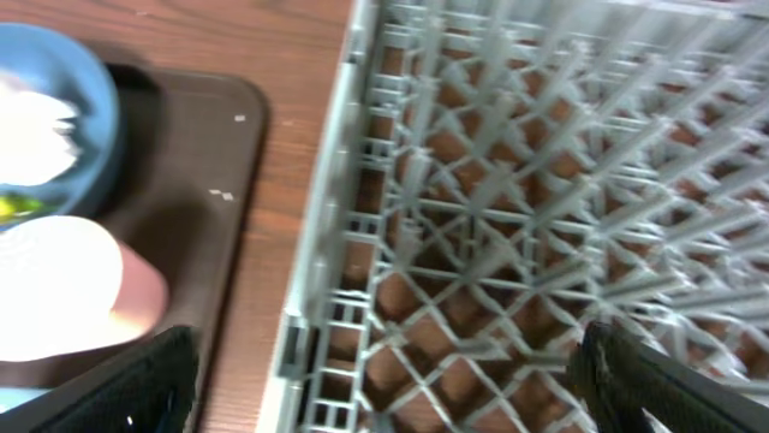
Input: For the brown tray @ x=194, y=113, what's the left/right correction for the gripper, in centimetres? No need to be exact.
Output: 17 cm to the left
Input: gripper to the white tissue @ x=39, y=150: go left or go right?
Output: Left
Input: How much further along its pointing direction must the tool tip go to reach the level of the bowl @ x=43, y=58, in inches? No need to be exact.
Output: 11 in
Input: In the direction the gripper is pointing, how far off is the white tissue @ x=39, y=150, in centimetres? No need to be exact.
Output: 21 cm
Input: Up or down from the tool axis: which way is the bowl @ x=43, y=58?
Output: Up
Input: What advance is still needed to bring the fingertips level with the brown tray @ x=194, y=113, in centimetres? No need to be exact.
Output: 28 cm
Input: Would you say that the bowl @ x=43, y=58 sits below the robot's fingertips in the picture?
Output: No
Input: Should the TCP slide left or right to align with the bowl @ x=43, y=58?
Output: Left
